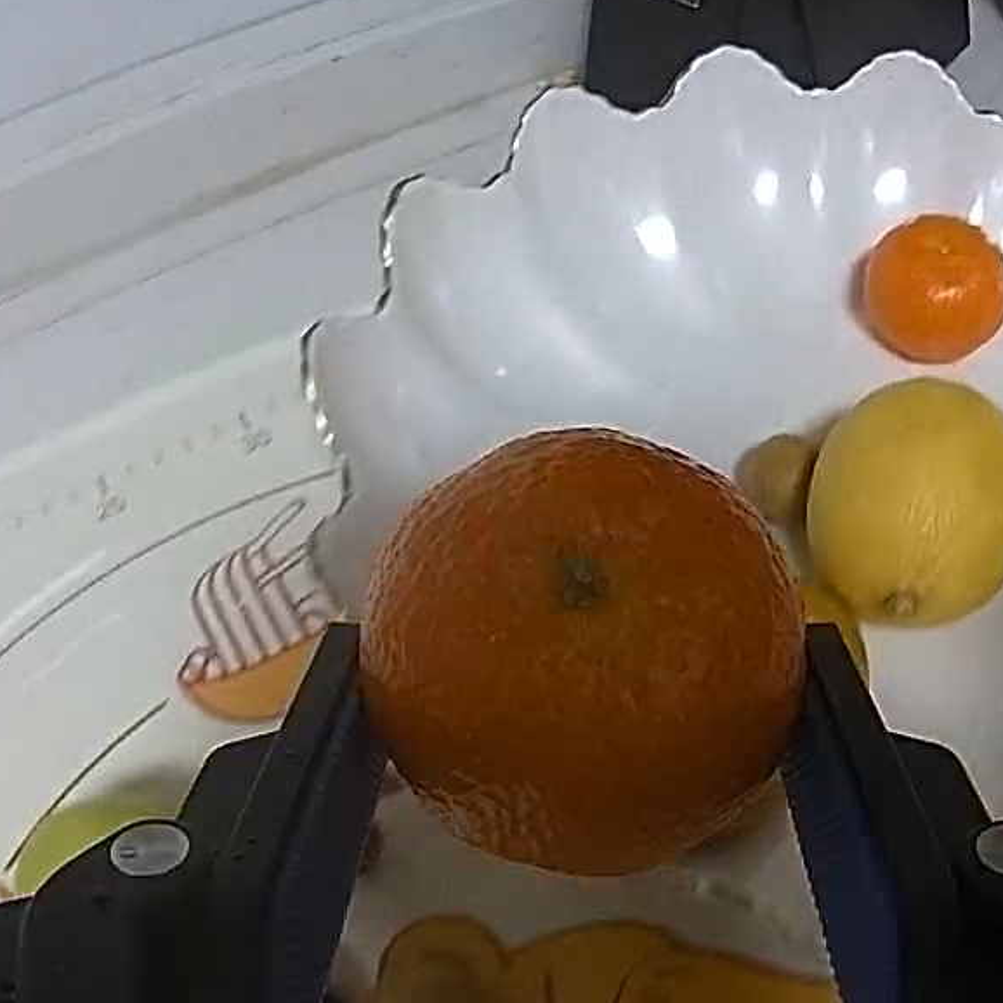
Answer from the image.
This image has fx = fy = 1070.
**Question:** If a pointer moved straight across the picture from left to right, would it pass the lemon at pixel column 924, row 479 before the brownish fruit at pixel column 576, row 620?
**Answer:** no

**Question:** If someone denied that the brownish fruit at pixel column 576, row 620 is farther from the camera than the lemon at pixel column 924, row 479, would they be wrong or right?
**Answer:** right

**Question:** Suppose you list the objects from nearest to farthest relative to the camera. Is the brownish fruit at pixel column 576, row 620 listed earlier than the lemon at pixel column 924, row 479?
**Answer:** yes

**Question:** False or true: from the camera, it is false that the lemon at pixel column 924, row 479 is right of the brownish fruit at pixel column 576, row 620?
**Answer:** false

